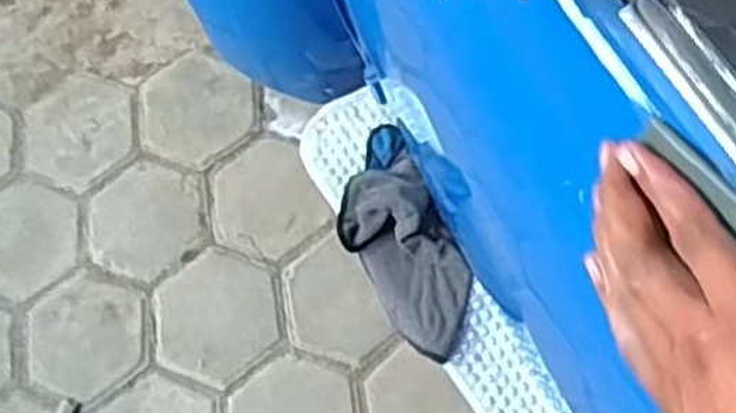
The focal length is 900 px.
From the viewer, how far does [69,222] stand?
4.636 ft

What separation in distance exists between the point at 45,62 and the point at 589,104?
1219 millimetres

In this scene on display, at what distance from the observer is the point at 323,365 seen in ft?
4.300

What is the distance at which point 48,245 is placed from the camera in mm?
1409

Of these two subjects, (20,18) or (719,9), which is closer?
(719,9)

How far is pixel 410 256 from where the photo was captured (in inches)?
44.43

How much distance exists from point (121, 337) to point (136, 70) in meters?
0.433

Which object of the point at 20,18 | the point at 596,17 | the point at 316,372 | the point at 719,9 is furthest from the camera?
the point at 20,18

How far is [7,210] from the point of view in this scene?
143.5 cm

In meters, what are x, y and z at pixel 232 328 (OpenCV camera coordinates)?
(-0.203, 0.183, 1.351)

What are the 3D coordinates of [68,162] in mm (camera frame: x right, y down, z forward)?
(-471, -68, 1438)

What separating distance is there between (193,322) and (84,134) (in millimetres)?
354

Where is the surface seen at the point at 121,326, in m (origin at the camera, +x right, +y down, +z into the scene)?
(-0.369, 0.181, 1.357)

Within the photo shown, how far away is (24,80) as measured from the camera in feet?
4.900

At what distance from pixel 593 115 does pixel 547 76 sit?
0.121 ft

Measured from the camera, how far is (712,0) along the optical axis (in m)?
0.409

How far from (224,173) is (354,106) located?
0.301 meters

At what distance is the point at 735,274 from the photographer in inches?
15.54

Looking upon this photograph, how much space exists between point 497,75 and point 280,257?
85.1 centimetres

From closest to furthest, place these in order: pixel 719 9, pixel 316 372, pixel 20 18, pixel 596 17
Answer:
pixel 719 9
pixel 596 17
pixel 316 372
pixel 20 18

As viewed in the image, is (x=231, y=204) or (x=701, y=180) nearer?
(x=701, y=180)

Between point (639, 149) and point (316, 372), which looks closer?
point (639, 149)

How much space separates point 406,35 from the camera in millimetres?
750
